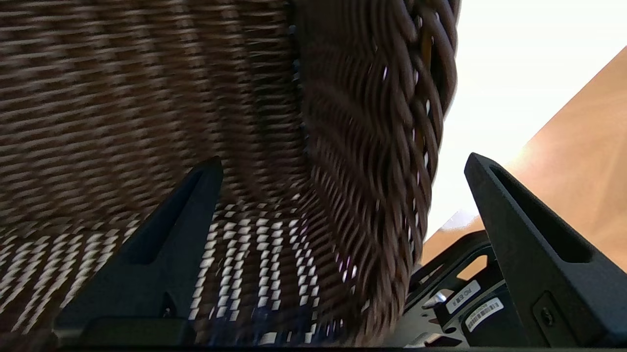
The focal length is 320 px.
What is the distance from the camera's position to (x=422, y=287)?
28.1 centimetres

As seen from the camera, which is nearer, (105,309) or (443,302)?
(105,309)

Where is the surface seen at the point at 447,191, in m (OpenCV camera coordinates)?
(0.108, 0.011, 0.254)

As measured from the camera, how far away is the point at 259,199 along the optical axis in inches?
8.29

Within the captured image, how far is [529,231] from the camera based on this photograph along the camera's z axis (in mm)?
84

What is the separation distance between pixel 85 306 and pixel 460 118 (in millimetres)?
231

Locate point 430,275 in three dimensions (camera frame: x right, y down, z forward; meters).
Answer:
(0.102, 0.086, 0.277)

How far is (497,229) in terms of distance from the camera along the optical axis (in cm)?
10.1

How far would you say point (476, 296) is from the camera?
0.26 m

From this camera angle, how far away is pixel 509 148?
0.24 metres

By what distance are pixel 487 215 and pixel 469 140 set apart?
14.6 centimetres

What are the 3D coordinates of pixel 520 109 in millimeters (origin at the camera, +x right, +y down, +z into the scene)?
(149, -50, 227)

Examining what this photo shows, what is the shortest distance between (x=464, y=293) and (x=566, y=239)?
0.695 ft

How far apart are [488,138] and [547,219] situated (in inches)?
6.54

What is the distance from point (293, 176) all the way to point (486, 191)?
0.400ft

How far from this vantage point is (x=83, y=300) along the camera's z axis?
67mm

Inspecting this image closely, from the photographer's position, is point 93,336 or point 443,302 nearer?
point 93,336

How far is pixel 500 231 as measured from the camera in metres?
0.10

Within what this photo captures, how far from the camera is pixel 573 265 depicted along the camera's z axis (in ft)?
0.24
